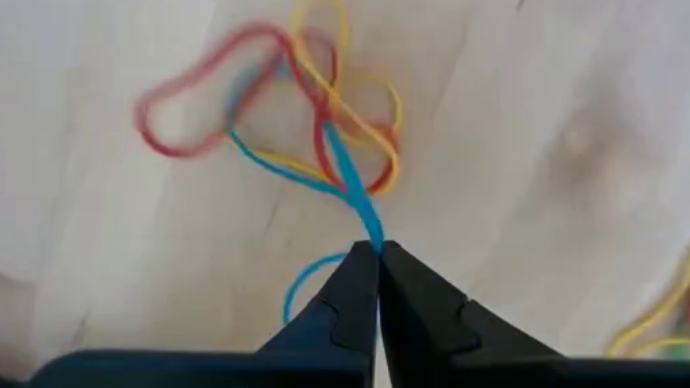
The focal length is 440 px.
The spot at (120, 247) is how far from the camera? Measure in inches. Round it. 7 in
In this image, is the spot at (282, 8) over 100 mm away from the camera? yes
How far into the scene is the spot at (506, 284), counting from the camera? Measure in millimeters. 194 mm
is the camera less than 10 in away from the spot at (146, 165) yes
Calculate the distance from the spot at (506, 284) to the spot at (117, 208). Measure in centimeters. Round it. 17 cm
